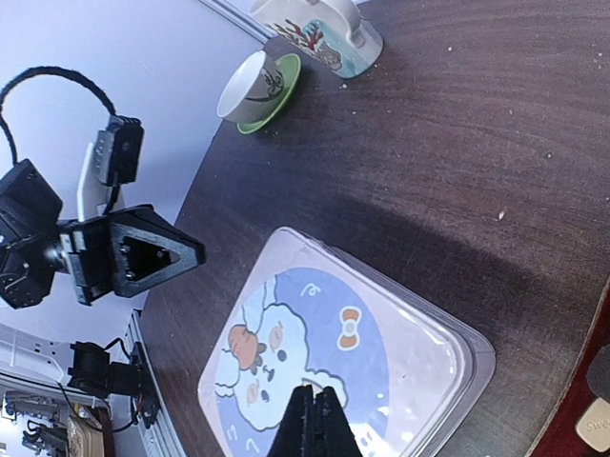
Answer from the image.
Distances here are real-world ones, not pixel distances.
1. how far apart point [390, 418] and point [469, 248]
roughly 12.0 centimetres
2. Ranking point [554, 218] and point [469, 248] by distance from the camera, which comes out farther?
point [469, 248]
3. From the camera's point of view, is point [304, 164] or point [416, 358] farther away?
point [304, 164]
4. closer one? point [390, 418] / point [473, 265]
point [390, 418]
